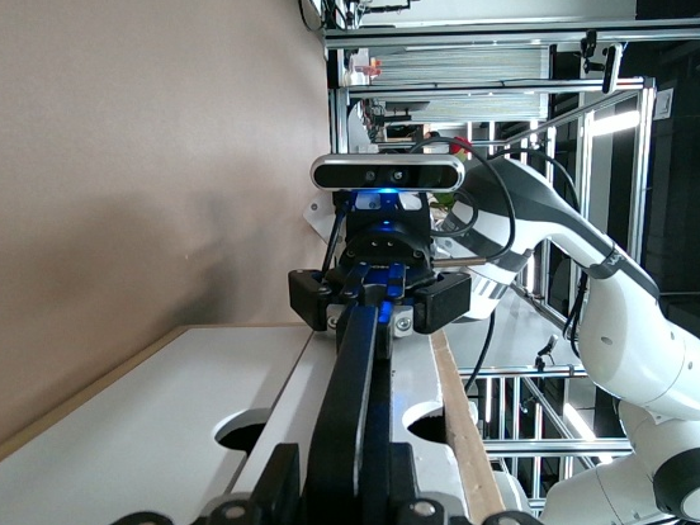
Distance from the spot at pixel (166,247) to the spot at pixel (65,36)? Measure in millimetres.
155mm
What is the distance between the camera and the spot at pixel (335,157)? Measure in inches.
Maybe 14.2in.
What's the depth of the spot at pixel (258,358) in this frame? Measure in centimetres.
Estimated at 30.6cm.
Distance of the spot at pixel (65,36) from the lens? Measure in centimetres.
About 27.6cm from the camera.
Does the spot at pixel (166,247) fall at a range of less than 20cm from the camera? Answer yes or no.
no
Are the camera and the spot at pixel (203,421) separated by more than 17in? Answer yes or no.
no
